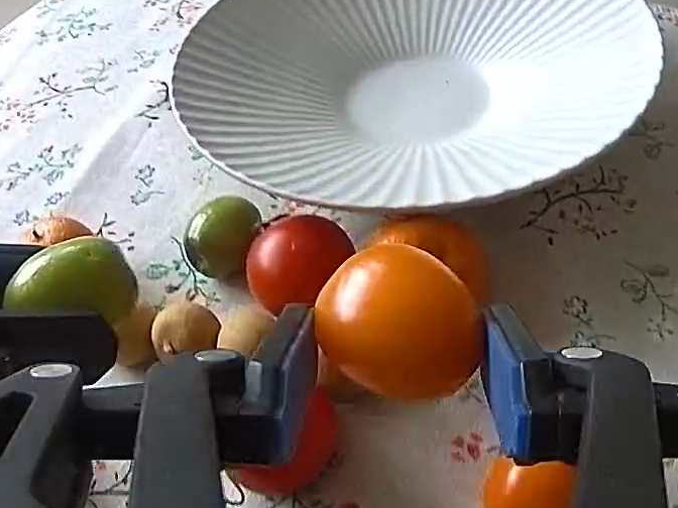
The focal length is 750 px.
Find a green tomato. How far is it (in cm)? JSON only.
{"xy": [80, 274], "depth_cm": 16.3}
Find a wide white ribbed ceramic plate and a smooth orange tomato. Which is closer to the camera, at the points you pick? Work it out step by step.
Wide white ribbed ceramic plate: pixel (416, 66), depth ≈ 35.7 cm
Smooth orange tomato: pixel (393, 320), depth ≈ 12.9 cm
Comparison: 12.9 < 35.7
Closer: smooth orange tomato
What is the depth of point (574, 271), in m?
0.262
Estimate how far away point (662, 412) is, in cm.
8.6
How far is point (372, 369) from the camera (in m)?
0.130
